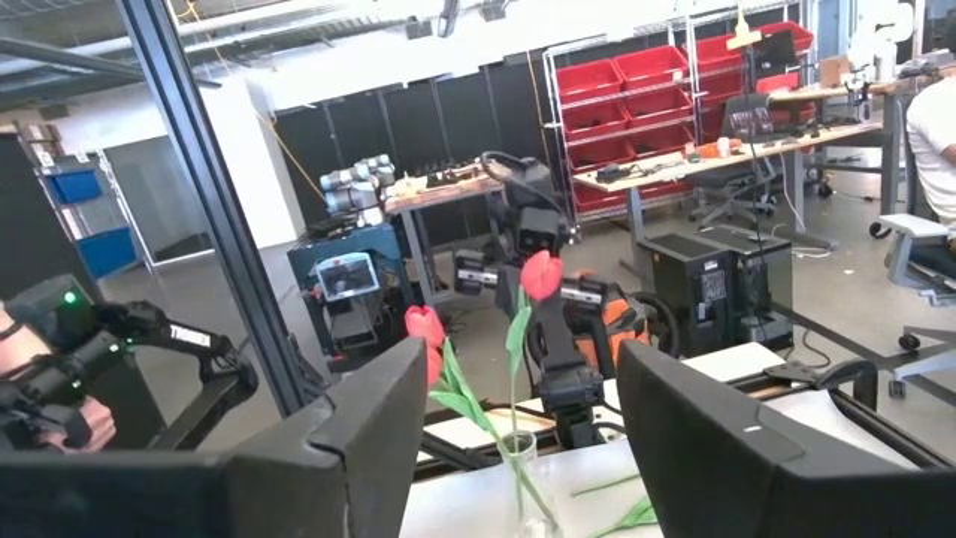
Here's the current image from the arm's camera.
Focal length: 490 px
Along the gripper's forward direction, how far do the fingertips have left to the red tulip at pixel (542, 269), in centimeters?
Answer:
35.3
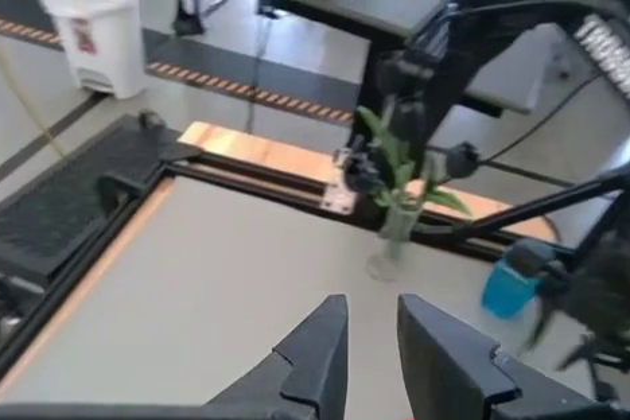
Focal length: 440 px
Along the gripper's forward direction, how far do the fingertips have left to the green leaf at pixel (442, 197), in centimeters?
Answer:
38.3
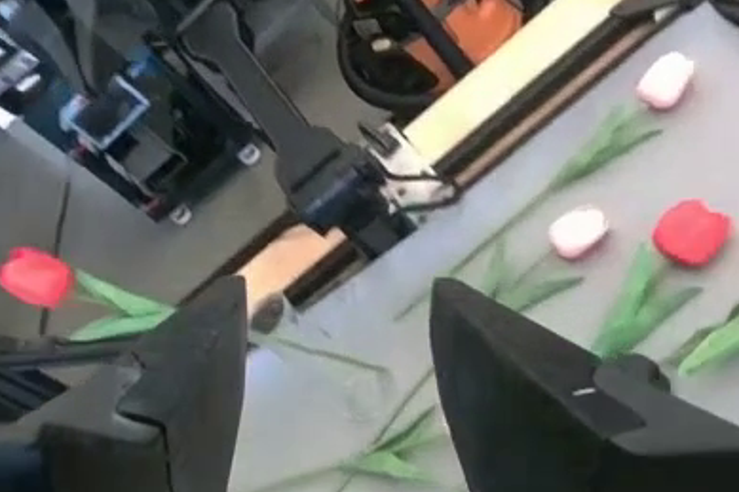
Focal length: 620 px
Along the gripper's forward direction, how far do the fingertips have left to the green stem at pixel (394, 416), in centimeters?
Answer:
32.3
